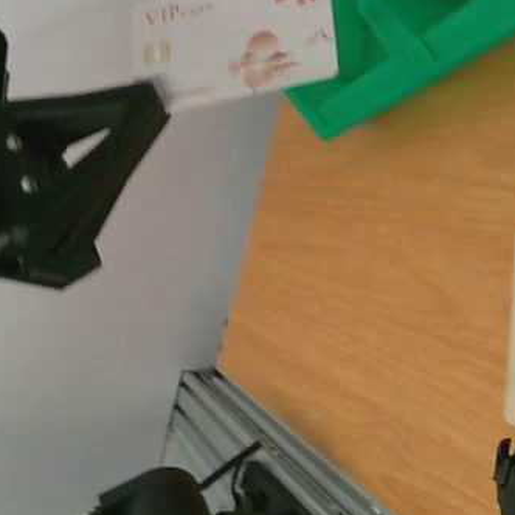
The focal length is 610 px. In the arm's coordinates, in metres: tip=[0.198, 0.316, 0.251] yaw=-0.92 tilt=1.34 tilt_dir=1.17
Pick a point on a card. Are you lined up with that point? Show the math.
Card: pixel (248, 34)
Where the gripper would land, going straight down: right of the image
Error right in the image ~ -0.047 m
Error up in the image ~ 0.178 m
Image right, in the arm's axes = (cos(yaw), sin(yaw)) = (cos(-0.92), sin(-0.92)) = (0.606, -0.796)
Image up, in the arm's axes = (-sin(yaw), cos(yaw)) = (0.796, 0.606)
Move = error right * image right + error up * image up = -0.047 * (0.606, -0.796) + 0.178 * (0.796, 0.606) = (0.113, 0.145) m
Target = tip + move = (0.198, 0.316) + (0.113, 0.145) = (0.311, 0.461) m
Length of the move = sqrt(0.113**2 + 0.145**2) = 0.184 m
Lined up (within 0.02 m)? 0.184 >= 0.02, so no
